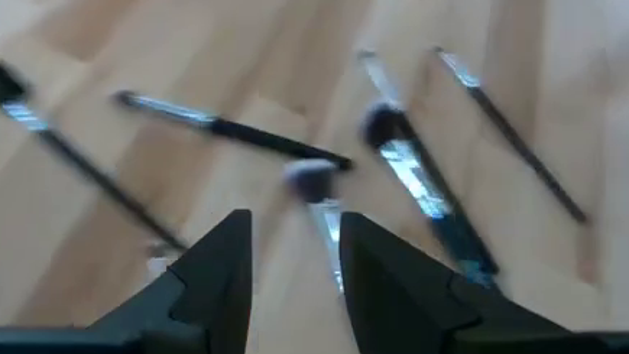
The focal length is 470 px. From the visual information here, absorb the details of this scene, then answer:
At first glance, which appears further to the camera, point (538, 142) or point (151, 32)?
point (538, 142)

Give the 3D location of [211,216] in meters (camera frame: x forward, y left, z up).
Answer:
(0.221, 0.049, -0.019)

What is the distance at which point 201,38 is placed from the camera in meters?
0.264

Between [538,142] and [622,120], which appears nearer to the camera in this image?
[538,142]

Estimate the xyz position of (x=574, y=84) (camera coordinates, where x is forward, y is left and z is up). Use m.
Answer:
(0.344, -0.180, 0.065)

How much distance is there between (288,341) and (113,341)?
7.28 inches

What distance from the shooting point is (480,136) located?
296mm

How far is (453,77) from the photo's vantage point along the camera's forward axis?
31.1 cm

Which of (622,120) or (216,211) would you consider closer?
(216,211)

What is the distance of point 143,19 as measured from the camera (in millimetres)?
257

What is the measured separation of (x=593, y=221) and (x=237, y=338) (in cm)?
27.4

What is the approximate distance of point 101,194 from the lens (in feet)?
0.682

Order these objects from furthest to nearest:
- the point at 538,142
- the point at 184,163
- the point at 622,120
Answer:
the point at 622,120 > the point at 538,142 > the point at 184,163

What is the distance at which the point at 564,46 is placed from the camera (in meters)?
0.361

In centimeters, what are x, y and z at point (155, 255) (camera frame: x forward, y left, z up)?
(20.4, 7.1, -3.5)

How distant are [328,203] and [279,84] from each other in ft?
0.248

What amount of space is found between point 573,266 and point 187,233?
0.210m

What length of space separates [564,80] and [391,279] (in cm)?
32.1

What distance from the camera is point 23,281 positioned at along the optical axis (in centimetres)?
18.3

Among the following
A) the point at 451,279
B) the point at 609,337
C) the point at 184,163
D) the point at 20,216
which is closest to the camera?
the point at 609,337

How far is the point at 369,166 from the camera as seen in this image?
0.261 metres

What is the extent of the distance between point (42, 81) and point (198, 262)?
19.9 cm

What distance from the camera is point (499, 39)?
34.2cm
